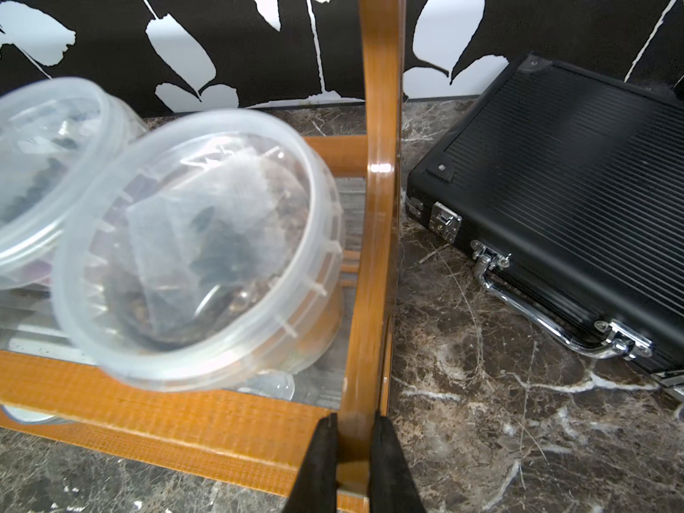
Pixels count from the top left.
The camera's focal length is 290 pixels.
Estimate how far from the lens pixel (630, 405) is. Report lengths in m. Answer in a sentence.
Answer: Measured from the camera, pixel (630, 405) is 0.211 meters away.
distance the black ribbed case near (600, 208) and pixel (505, 39)
Report lengths in m. Answer in a sentence.
Answer: A string stretched from the black ribbed case near (600, 208) to pixel (505, 39) would measure 0.231 meters.
So how far away from us is pixel (25, 25) in this picture in m? Answer in a sentence.
Answer: The camera depth at pixel (25, 25) is 0.406 meters.
Which would the camera see as farther away: pixel (371, 380) or pixel (592, 448)? Answer in a sentence.
Answer: Of pixel (371, 380) and pixel (592, 448), the camera is farther from pixel (592, 448).
Is pixel (577, 310) more remote from the camera than pixel (652, 296)? Yes or no?
Answer: yes
For the black ribbed case near (600, 208) and pixel (505, 39), whose distance to the camera is larger? Answer in a sentence.
Answer: Of the black ribbed case near (600, 208) and pixel (505, 39), the camera is farther from pixel (505, 39).
